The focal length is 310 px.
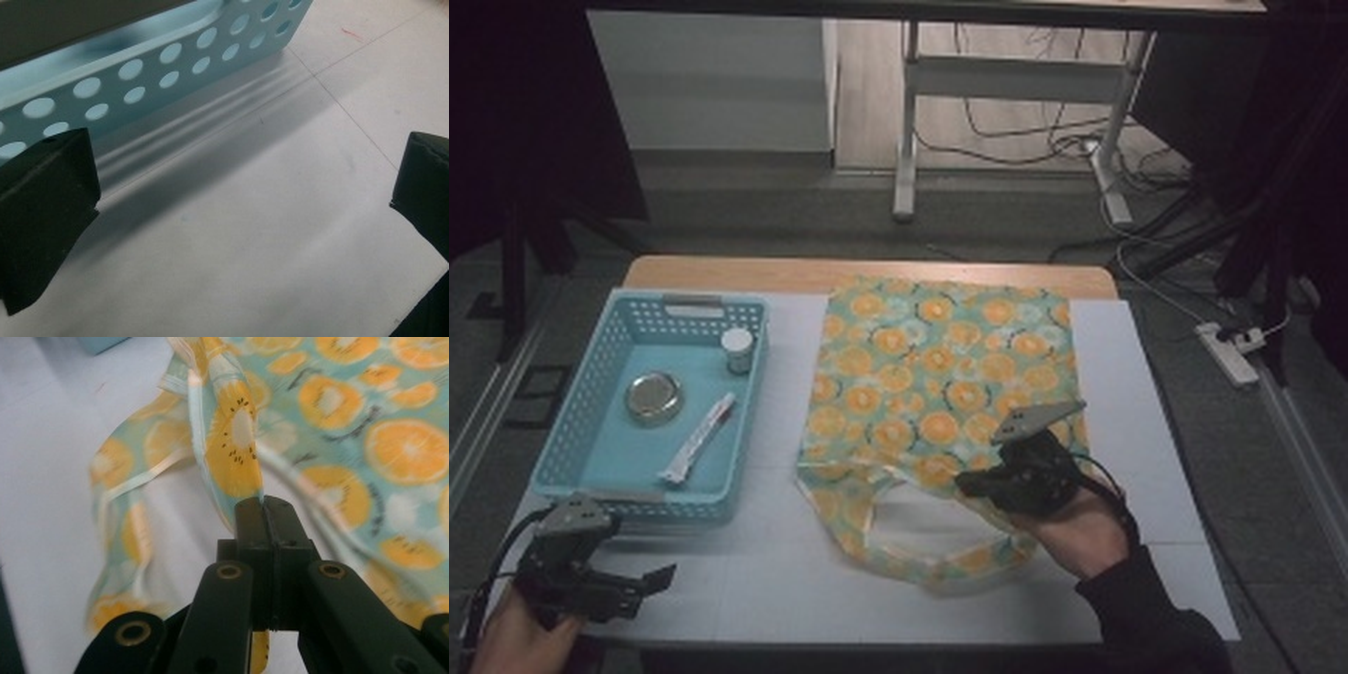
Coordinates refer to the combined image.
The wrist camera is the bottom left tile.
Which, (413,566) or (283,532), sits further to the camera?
(413,566)

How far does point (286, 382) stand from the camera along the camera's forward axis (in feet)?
0.74

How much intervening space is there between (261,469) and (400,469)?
8.5 centimetres

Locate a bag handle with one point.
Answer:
(232,443)

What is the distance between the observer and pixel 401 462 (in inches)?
7.22

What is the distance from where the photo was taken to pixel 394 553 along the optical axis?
0.16 metres

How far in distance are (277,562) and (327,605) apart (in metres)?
0.02

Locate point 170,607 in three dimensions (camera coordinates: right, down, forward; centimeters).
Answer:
(-3.1, 5.8, 17.4)

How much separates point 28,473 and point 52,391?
86 millimetres

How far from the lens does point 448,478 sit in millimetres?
175

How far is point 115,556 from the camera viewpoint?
19.5 cm

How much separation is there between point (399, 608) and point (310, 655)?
106mm

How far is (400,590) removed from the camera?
15.4 centimetres

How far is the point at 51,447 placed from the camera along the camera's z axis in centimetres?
24.6

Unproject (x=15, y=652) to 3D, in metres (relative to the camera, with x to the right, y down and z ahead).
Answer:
(-0.123, 0.086, 0.181)

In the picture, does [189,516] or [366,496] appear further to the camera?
[189,516]

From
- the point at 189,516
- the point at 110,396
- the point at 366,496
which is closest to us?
the point at 366,496

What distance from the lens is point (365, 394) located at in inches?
8.23
